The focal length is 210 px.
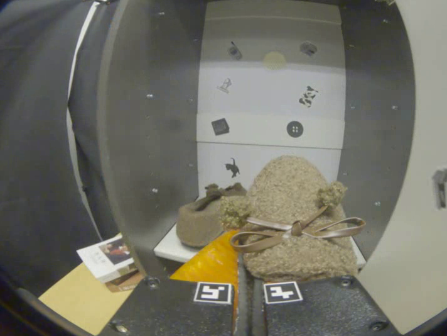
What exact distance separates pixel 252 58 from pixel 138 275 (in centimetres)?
75.8

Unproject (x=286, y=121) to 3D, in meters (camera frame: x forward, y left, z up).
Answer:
(0.451, -0.146, 0.122)

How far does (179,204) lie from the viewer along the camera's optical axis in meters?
0.43

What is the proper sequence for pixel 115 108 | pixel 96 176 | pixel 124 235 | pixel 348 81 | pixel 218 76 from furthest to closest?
pixel 96 176 > pixel 218 76 > pixel 348 81 > pixel 124 235 > pixel 115 108

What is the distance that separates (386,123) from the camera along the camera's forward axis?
0.22 m

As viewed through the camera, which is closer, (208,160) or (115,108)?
(115,108)

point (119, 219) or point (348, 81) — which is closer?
point (119, 219)

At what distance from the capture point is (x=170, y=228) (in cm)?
38.2

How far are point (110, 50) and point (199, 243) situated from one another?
0.33 meters

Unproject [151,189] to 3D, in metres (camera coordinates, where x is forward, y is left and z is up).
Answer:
(0.319, 0.117, -0.041)

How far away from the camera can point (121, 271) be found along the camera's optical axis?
0.47m

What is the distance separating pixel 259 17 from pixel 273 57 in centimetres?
14.6

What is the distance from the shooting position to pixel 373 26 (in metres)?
0.19

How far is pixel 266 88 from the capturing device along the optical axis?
17.25 inches

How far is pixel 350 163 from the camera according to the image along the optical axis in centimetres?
38.0

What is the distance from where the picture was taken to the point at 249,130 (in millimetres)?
474

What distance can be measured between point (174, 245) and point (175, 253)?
0.02 metres

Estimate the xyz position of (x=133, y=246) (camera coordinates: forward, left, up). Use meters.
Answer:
(0.265, 0.136, -0.134)

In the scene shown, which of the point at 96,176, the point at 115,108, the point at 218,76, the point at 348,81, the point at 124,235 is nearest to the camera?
the point at 115,108

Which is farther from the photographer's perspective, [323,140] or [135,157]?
[323,140]

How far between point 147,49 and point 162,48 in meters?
0.05

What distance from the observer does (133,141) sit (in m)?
0.26

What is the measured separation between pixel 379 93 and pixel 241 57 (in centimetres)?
33.0
